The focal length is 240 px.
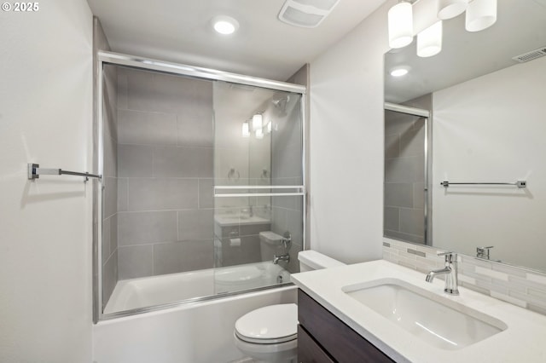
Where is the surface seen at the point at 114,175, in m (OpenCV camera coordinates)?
(-1.44, -0.05, 2.17)

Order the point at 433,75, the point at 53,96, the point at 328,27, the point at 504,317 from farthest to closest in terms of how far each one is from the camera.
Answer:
the point at 328,27
the point at 433,75
the point at 53,96
the point at 504,317

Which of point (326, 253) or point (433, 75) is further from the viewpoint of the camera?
point (326, 253)

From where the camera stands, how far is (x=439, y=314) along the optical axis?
0.95 meters

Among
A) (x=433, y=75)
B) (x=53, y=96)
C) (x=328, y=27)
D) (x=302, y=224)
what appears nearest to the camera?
(x=53, y=96)

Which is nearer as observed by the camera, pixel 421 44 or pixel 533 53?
pixel 533 53

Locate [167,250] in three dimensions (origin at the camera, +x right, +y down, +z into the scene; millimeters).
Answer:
(-1080, 704, 2451)

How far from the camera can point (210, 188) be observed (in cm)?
263

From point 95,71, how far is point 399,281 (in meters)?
2.16

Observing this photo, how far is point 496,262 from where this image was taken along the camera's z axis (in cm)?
97

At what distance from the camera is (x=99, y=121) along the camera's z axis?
1605mm

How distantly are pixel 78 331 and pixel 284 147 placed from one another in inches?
71.7

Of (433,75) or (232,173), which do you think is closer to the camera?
(433,75)

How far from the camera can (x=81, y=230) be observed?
133 centimetres

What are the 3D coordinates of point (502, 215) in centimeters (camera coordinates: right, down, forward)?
(94, 14, 97)

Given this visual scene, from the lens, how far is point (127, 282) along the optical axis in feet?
7.32

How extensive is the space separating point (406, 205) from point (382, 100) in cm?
66

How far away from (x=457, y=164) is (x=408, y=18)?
754 millimetres

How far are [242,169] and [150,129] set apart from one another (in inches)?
45.2

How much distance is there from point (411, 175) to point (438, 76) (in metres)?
0.53

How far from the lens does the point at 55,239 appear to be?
101 centimetres

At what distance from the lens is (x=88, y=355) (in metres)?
1.39

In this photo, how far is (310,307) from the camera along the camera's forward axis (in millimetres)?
1025
